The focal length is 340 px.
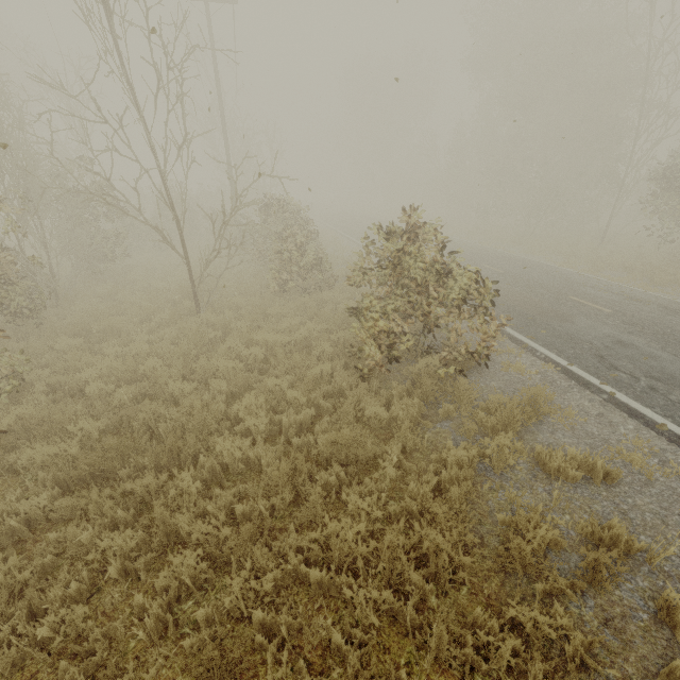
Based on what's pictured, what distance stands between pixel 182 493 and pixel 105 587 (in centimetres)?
127

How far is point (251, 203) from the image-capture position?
25.9 feet

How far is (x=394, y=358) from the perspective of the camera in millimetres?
6762

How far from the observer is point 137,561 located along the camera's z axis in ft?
12.3

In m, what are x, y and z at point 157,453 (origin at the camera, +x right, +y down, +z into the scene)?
(-2.76, 1.71, 5.14)

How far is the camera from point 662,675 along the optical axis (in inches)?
112

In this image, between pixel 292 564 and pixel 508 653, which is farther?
pixel 292 564

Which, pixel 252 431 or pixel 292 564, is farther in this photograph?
pixel 252 431

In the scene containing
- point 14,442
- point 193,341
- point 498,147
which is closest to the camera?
point 14,442

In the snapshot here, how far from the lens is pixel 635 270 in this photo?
15.8 meters

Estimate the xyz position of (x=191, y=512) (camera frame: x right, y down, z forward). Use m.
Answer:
(-1.81, 2.11, 4.15)

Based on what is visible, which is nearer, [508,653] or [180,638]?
[508,653]

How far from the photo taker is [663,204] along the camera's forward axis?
14828 mm

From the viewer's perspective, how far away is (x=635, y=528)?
413 centimetres

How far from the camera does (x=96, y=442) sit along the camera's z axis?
5.40 metres

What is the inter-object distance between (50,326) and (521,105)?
102 feet

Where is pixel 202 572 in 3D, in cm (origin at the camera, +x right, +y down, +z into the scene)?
(-148, 250, 367)

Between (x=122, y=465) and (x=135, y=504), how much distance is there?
0.87 meters

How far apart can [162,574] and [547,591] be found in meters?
3.98

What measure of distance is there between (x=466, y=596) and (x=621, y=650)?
4.31 ft

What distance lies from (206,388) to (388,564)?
500 centimetres

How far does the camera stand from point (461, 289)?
6.48 m

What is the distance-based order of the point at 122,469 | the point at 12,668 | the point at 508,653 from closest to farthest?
the point at 508,653 < the point at 12,668 < the point at 122,469
